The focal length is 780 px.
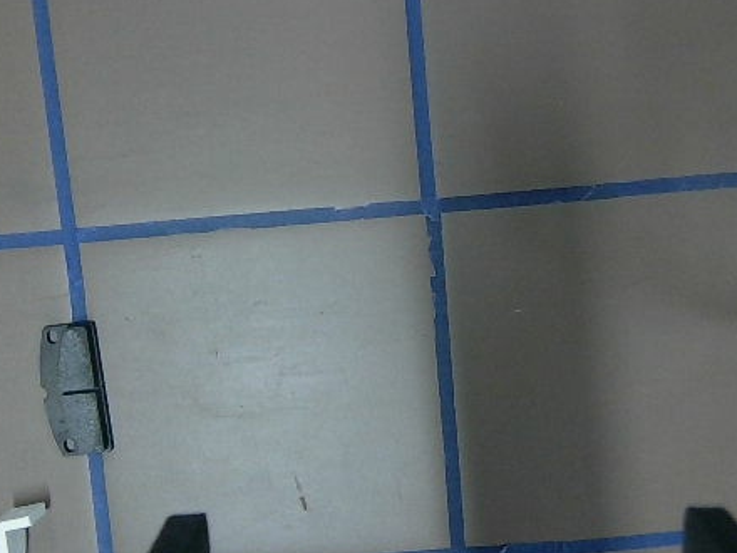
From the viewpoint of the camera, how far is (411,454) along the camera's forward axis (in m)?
0.531

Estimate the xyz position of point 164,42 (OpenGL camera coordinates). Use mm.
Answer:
(-132, 151, -500)

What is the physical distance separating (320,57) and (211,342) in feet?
0.662

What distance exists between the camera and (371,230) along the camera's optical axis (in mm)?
512

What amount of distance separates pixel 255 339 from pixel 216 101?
0.522ft

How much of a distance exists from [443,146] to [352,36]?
0.302 ft

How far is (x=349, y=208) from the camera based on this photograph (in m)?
0.511

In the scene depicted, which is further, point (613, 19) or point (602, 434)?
point (602, 434)

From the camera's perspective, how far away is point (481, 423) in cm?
52.7

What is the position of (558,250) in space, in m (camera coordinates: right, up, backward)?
(0.126, 0.017, -0.511)

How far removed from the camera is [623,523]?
1.750 feet

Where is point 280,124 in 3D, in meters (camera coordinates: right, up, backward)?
(-0.057, 0.099, -0.505)

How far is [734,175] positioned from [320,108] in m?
0.274

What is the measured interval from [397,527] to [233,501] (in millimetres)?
113

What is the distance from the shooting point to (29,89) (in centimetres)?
50.6

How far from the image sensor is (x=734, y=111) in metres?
0.496

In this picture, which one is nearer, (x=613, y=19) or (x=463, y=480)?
(x=613, y=19)

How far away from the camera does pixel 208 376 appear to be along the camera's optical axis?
20.77 inches

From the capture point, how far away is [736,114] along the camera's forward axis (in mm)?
497

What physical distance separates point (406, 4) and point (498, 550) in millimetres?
371
